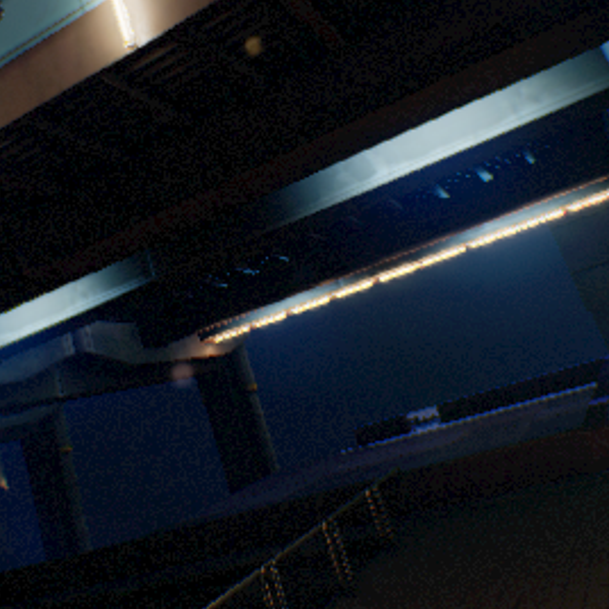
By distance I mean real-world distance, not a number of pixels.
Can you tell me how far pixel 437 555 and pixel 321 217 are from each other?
9264mm

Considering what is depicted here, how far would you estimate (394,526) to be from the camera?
18.1 meters

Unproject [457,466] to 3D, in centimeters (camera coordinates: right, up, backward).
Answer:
(335, -348, -1792)

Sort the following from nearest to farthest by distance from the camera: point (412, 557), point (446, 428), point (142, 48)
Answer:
1. point (142, 48)
2. point (412, 557)
3. point (446, 428)

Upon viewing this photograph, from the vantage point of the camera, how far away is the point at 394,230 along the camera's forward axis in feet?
98.9

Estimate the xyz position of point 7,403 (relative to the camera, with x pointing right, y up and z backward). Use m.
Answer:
(-11.59, -3.65, -28.02)

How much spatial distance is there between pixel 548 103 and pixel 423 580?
35.3 feet

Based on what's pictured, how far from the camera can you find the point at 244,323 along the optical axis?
127ft

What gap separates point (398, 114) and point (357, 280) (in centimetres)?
2273

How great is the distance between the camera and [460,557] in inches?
535

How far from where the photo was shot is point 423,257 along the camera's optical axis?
116 ft

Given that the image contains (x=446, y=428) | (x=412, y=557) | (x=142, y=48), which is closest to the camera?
(x=142, y=48)

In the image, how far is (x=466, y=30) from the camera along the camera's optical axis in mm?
12483

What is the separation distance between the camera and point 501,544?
13.7 m

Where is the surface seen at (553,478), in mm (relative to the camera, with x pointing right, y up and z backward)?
(5198, -3505, -17186)

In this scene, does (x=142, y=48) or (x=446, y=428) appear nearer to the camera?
(x=142, y=48)

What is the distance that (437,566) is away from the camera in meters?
13.4

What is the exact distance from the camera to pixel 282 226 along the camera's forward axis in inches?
779

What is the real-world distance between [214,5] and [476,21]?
4749mm

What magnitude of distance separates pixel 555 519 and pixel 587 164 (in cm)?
1693

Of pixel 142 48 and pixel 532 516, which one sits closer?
pixel 142 48

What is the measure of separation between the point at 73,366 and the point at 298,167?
20.6 m
